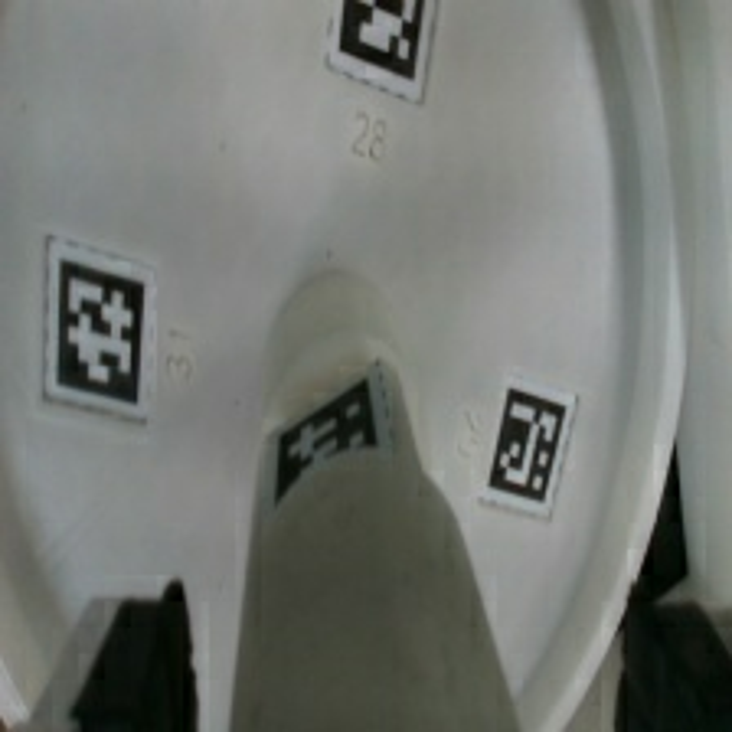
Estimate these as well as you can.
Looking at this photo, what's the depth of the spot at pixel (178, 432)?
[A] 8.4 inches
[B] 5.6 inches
B

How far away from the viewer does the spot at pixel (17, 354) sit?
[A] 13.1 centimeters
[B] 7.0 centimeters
A

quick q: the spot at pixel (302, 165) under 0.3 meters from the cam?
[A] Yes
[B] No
A

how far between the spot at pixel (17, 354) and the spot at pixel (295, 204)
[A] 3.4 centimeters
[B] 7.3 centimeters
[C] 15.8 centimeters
B

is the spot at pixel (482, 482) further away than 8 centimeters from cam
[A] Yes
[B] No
A

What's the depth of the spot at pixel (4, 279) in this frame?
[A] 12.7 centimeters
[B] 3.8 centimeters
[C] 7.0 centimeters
A

